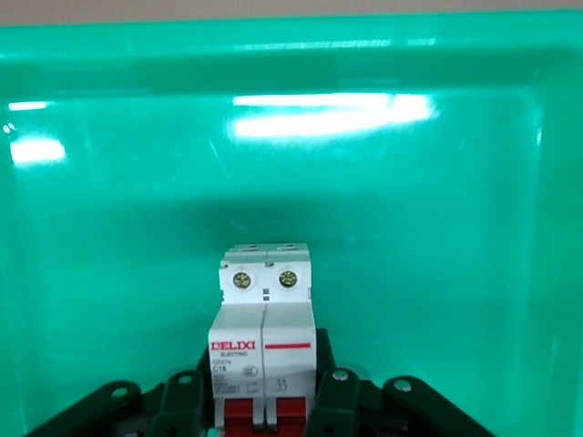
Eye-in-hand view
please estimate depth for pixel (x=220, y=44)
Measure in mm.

148 millimetres

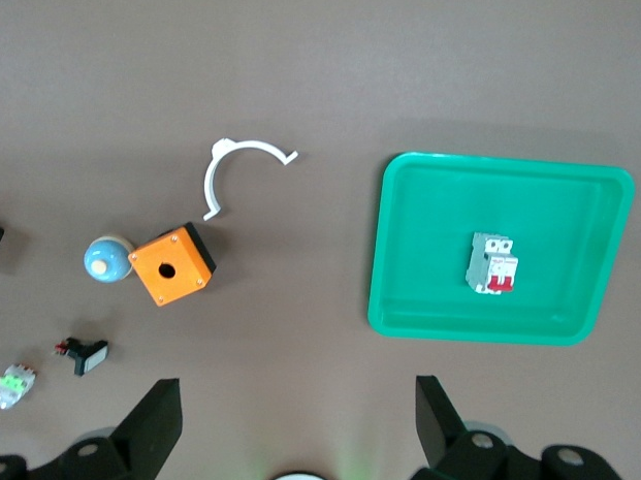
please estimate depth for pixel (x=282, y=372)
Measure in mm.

626 millimetres

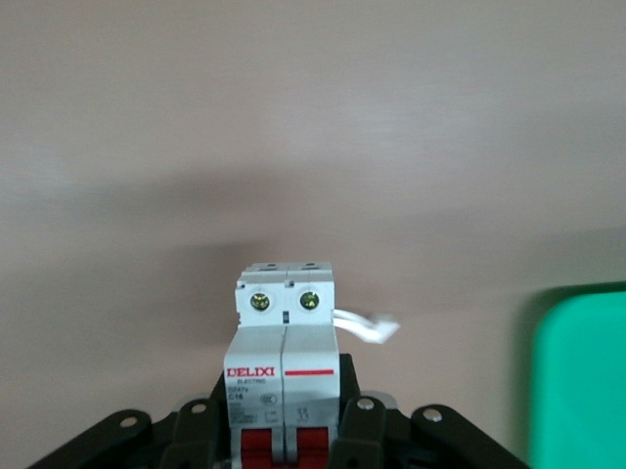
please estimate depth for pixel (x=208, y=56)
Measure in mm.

261 millimetres

